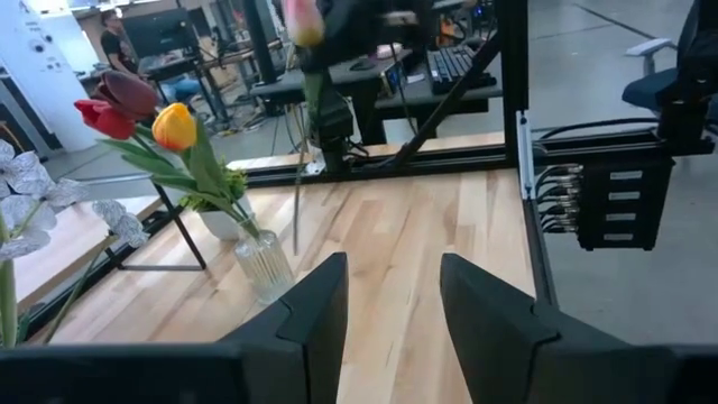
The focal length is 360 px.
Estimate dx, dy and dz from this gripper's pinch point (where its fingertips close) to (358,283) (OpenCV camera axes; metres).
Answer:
(-0.016, 0.097, 0.436)

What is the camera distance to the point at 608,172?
0.657 metres

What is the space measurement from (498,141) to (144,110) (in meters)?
0.656

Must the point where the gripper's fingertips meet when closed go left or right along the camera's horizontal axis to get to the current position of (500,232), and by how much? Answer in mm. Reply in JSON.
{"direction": "right", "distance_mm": 215}

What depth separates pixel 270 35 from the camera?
114.2 centimetres

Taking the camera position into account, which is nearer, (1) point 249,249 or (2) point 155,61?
(1) point 249,249

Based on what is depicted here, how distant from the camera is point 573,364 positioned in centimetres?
5.0

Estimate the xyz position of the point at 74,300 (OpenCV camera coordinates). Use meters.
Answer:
(-0.493, 0.161, 0.616)

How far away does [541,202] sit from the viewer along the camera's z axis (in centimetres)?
71.2

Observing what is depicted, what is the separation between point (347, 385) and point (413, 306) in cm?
13.7

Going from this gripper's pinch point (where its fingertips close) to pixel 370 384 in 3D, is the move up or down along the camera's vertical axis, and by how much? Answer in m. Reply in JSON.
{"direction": "down", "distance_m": 0.177}

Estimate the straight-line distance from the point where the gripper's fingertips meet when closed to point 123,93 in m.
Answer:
0.329

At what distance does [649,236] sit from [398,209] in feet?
1.617

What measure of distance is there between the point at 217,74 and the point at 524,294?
448.8 cm

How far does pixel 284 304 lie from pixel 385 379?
373 millimetres

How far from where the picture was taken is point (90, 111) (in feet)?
1.059

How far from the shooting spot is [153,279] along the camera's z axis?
646mm

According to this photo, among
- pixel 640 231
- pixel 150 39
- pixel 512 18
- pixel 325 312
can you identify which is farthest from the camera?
pixel 150 39

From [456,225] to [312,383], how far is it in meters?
0.593

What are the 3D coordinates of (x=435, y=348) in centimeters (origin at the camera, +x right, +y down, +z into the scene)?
(8.6, 16.7, 42.5)

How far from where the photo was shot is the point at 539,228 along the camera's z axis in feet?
1.763

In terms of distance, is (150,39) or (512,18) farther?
(150,39)

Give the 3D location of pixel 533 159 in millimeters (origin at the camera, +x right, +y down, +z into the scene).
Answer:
(323, -87, 682)

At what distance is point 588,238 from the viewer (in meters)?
0.729

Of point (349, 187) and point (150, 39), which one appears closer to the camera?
point (349, 187)

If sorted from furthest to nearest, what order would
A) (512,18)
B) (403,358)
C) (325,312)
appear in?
(512,18) > (403,358) > (325,312)

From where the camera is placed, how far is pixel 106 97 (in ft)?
1.041
